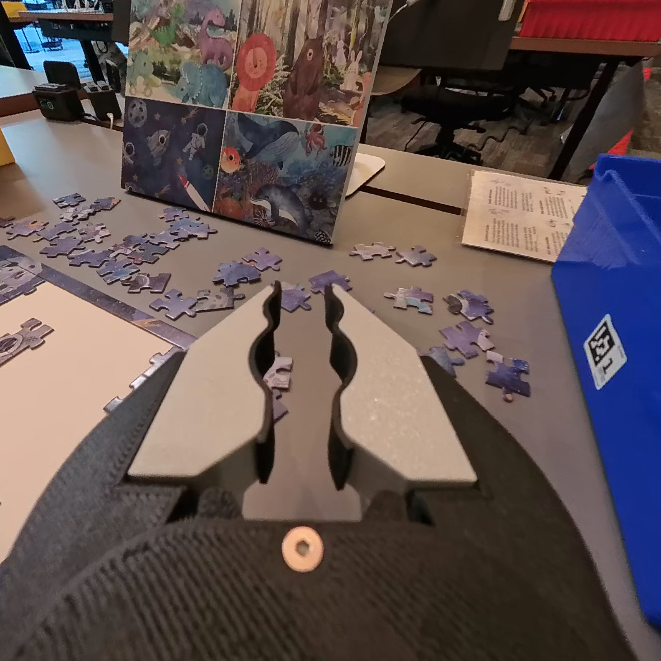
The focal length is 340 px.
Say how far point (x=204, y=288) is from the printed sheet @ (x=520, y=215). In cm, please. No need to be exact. roughly 37 cm
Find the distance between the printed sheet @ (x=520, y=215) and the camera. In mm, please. roughly 414 mm
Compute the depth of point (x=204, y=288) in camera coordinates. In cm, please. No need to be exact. roughly 30 cm
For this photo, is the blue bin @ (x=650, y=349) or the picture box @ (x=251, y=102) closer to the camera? the blue bin
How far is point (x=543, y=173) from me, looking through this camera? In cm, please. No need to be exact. roughly 237 cm
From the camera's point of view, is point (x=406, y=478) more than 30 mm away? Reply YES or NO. YES
